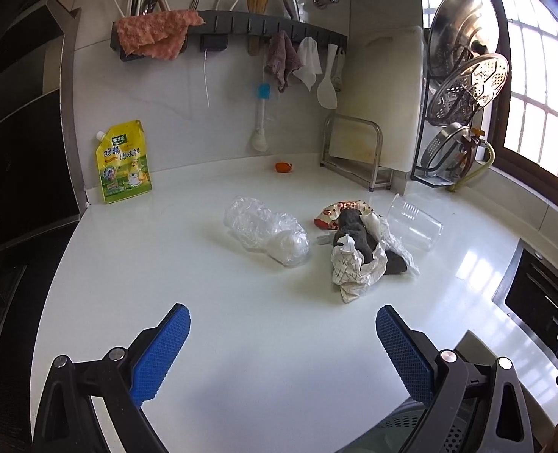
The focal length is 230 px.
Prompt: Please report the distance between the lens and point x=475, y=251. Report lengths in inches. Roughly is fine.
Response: About 13 inches from the camera.

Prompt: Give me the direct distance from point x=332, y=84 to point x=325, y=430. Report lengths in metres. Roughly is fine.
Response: It's about 0.70 metres.

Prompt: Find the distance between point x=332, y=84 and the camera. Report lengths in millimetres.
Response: About 547 millimetres.

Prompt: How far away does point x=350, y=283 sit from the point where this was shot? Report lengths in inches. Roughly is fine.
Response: Roughly 9 inches.

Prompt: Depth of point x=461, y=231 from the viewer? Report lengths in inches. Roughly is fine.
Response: The depth is 15 inches.

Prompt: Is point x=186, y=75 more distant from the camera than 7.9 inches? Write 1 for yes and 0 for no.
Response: 1

